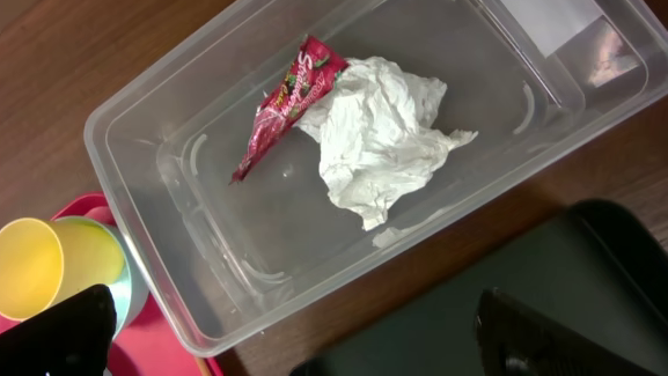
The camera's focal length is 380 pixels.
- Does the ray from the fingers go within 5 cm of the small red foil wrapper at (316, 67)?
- Yes.
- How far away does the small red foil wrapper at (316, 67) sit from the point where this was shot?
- 29.6 cm.
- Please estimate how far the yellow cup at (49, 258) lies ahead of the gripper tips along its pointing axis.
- 17.4 cm.
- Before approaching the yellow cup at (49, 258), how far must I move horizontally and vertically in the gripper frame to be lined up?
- 20.3 cm left, then 12.5 cm down.
